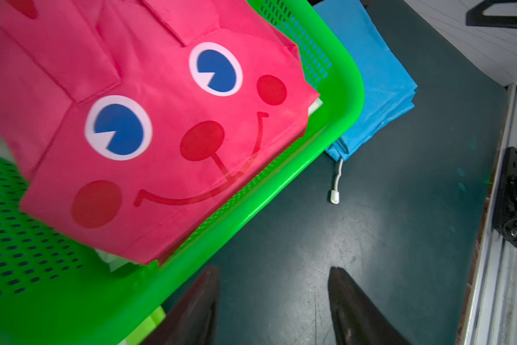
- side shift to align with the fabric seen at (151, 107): Left: 10 centimetres
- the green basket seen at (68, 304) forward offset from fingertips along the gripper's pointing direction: 2 centimetres
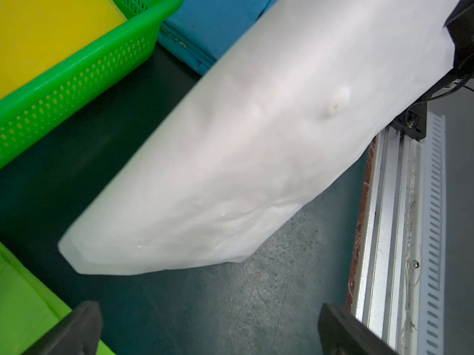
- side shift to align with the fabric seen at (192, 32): Left: 3 centimetres
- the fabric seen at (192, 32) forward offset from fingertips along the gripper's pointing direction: 31 centimetres
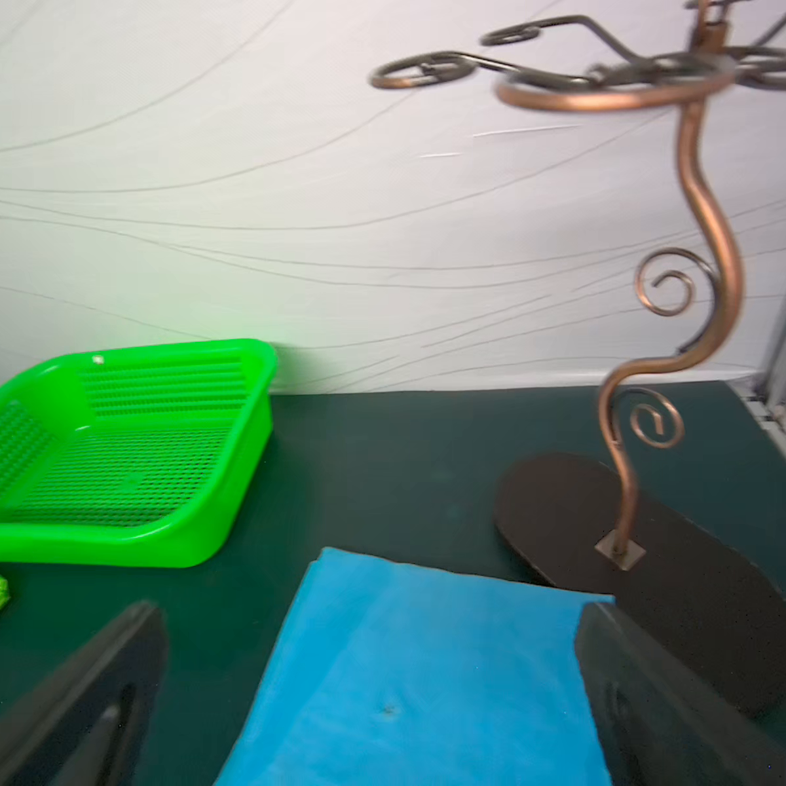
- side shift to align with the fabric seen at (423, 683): Right: 5 centimetres
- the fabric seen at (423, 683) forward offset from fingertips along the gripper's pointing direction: 12 centimetres
